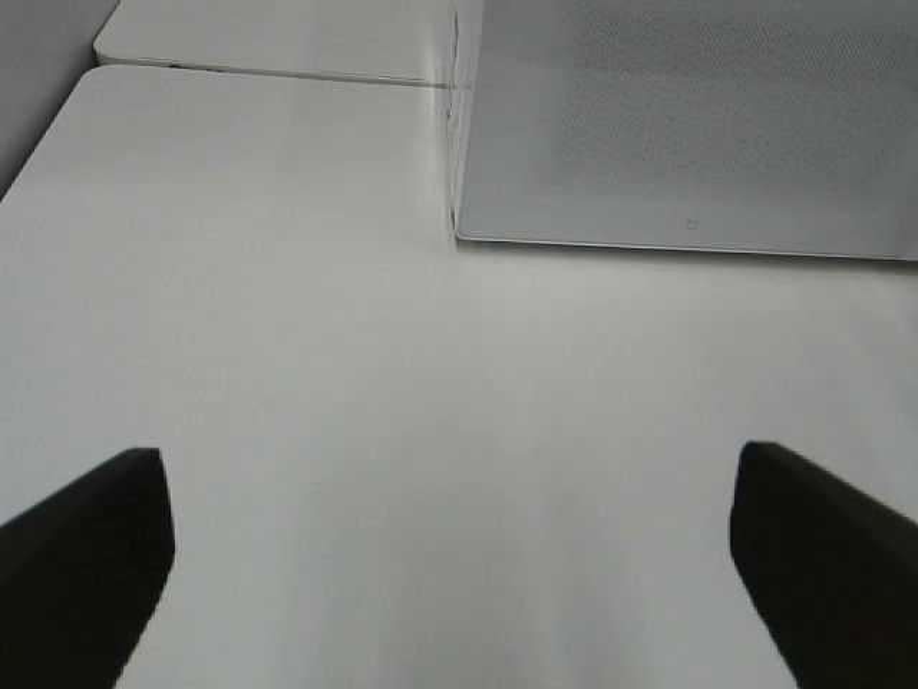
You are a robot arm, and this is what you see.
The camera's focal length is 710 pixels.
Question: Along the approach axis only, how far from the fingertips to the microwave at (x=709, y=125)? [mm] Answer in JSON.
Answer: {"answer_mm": 327}

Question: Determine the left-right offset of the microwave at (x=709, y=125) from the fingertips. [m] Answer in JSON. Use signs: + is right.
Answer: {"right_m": 0.154}

